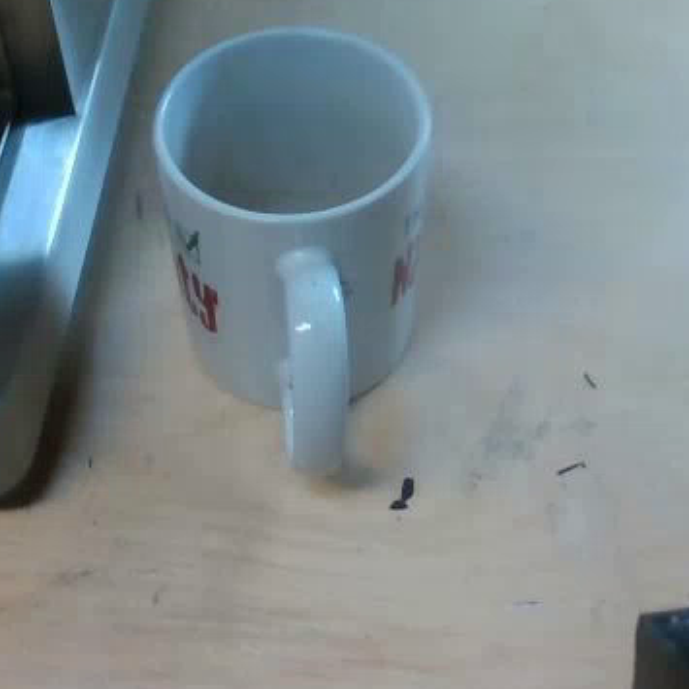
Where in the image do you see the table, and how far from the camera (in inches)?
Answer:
(195,612), 14.5 in
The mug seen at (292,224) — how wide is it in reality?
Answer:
about 2.9 in
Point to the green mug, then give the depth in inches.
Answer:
I can't see the green mug here.
